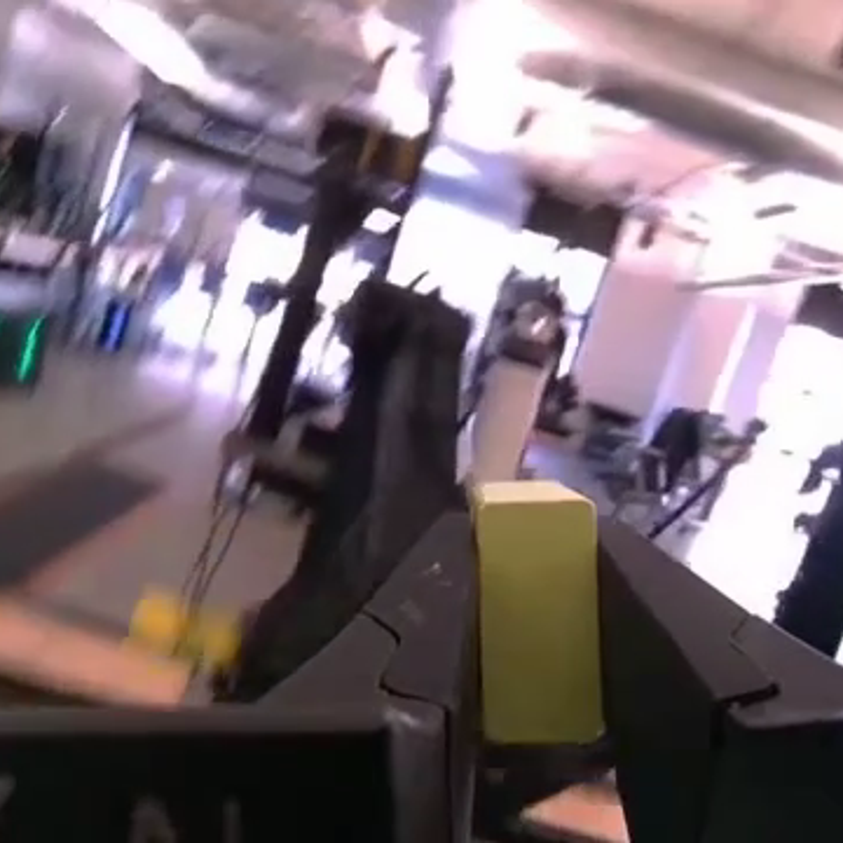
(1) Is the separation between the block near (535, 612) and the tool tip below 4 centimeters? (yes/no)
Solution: Yes.
